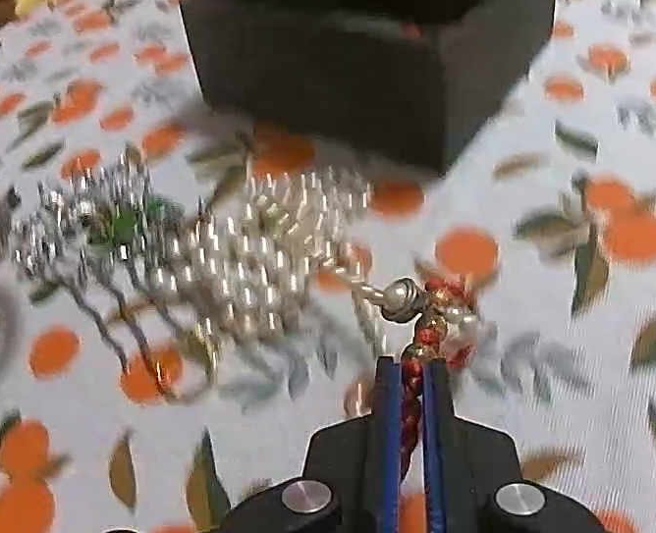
What distance separates the point at <531, 99> from the camera, in centimetres? 25
Distance of the point at <138, 335> from the lens, in centimetres? 19
Compare the depth of the point at <151, 445> and the point at <587, 222>; which is closer to the camera? point at <151, 445>
